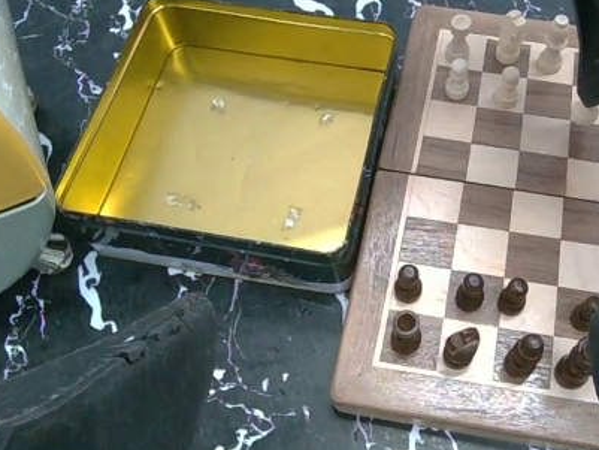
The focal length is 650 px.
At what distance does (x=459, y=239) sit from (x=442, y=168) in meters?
0.050

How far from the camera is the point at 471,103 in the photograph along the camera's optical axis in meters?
0.411

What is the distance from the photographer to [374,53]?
44.0 cm

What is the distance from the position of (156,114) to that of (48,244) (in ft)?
0.380

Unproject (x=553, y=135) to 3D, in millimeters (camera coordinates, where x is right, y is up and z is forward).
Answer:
(161, 57, 392)

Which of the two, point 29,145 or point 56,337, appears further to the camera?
point 56,337

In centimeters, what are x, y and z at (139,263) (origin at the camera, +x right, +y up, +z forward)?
(-9.6, -2.4, 42.0)

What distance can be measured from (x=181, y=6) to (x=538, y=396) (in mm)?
341

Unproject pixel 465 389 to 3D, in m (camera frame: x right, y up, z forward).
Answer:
(0.087, -0.087, 0.330)

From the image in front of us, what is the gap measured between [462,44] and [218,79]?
17.3 cm

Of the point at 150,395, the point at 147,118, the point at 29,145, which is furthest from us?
the point at 147,118

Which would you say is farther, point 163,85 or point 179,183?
point 163,85

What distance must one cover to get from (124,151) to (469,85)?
0.233 m

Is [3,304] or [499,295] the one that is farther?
[3,304]

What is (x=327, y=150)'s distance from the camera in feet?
1.428

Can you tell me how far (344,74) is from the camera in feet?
1.518

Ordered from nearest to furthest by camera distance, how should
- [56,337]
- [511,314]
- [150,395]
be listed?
1. [150,395]
2. [511,314]
3. [56,337]

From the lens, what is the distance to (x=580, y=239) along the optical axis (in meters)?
0.357

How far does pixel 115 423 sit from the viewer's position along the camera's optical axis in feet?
0.341

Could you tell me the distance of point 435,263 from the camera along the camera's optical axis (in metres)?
0.364

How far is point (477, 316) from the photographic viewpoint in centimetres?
34.6

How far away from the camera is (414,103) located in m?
0.416

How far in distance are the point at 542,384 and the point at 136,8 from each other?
405 mm
